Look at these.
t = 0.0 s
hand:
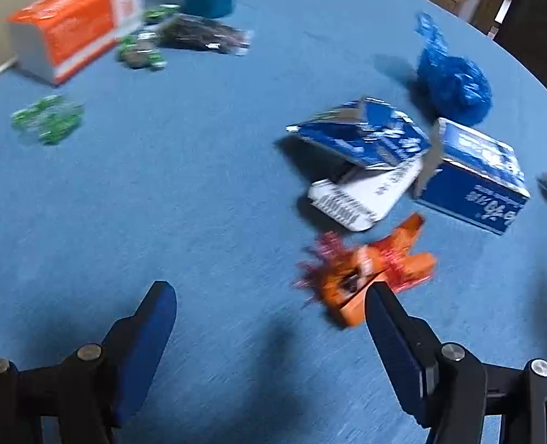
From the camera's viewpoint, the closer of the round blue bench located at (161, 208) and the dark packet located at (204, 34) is the round blue bench.
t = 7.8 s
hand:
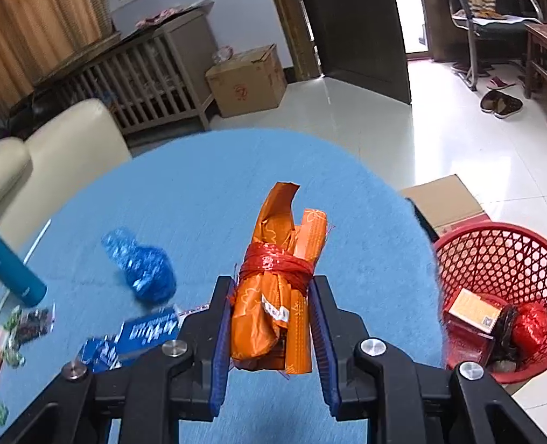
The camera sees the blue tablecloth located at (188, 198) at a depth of 22.6 inches.
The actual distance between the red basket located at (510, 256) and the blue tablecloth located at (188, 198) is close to 21.2 inches.
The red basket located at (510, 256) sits 15.5 inches from the camera.
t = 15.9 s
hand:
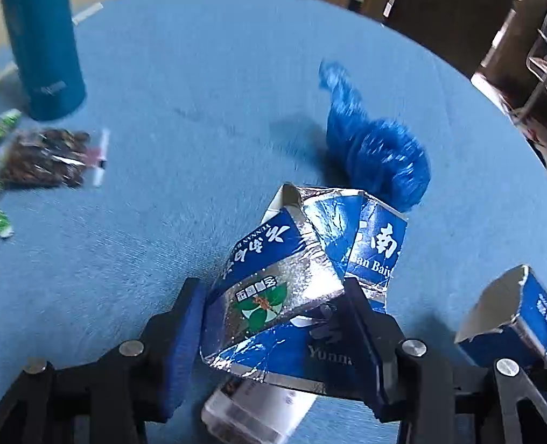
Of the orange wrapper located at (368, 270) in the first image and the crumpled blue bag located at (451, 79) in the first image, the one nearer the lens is the orange wrapper.
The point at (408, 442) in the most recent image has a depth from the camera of 1.9 inches.
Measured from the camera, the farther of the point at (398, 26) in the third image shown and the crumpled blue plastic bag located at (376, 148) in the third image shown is the point at (398, 26) in the third image shown.
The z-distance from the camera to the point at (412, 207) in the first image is 8.7 inches.
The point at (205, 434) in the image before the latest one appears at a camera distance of 10.6 inches.
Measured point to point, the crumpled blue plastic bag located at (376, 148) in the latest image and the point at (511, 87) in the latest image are 100.3 inches apart.
